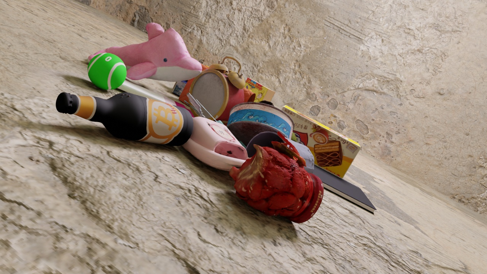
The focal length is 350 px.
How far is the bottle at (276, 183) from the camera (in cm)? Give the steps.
Edge pixels: (252, 144), (317, 210)
Real size ~ 12.0 cm
Size in pixels = sqrt((317 - 252)**2 + (210 - 144)**2) = 93 px
Distance from the camera = focal length * real size / size in pixels = 350 * 12.0 / 93 = 45.2 cm
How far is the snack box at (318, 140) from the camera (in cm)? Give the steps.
Edge pixels: (282, 109), (360, 150)
Real size ~ 23.9 cm
Size in pixels = sqrt((360 - 282)**2 + (150 - 109)**2) = 88 px
Distance from the camera = focal length * real size / size in pixels = 350 * 23.9 / 88 = 95.1 cm
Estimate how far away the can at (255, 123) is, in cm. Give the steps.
Edge pixels: (228, 127), (291, 117)
Real size ~ 12.4 cm
Size in pixels = sqrt((291 - 228)**2 + (127 - 117)**2) = 64 px
Distance from the camera = focal length * real size / size in pixels = 350 * 12.4 / 64 = 67.8 cm
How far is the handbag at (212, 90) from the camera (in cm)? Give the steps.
Edge pixels: (199, 74), (253, 101)
Real size ~ 15.2 cm
Size in pixels = sqrt((253 - 199)**2 + (101 - 74)**2) = 60 px
Distance from the camera = focal length * real size / size in pixels = 350 * 15.2 / 60 = 88.7 cm
